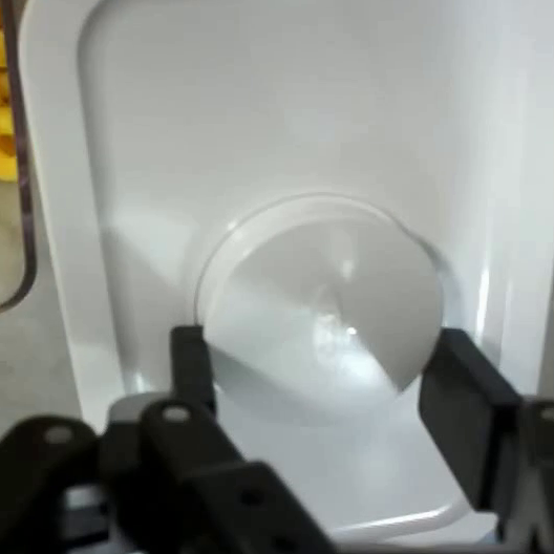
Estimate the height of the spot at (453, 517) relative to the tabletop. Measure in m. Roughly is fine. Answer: 0.25 m.
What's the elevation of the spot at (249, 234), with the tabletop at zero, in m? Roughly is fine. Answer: 0.24 m.
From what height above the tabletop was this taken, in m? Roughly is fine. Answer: 0.38 m.
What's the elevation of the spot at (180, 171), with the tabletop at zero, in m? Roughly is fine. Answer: 0.24 m.
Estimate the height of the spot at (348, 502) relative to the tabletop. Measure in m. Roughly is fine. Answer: 0.25 m.
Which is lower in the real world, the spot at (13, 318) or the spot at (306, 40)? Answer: The spot at (13, 318).
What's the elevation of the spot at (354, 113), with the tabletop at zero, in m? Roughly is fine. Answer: 0.23 m.
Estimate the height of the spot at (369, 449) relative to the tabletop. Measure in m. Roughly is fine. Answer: 0.24 m.
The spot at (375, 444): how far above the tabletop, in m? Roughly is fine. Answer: 0.24 m.
